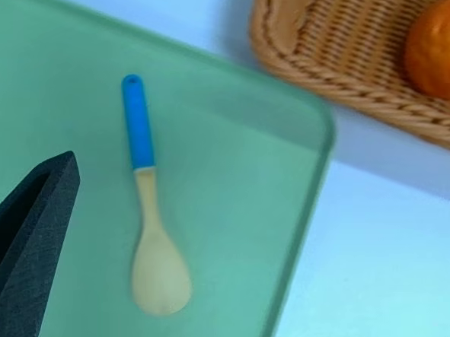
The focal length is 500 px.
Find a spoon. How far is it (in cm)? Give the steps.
Position in the image: (159, 271)
Endpoints: (121, 88), (167, 315)
Apparent size = √((167 − 121)² + (315 − 88)²) = 232 px
Actual size ≈ 17.1 cm
Depth = focal length × actual size / apparent size = 500 × 17.1 / 232 = 36.9 cm
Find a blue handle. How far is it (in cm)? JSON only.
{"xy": [135, 105], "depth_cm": 36.4}
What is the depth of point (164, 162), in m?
0.368
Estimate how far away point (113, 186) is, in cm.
36.0
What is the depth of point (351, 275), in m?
0.364
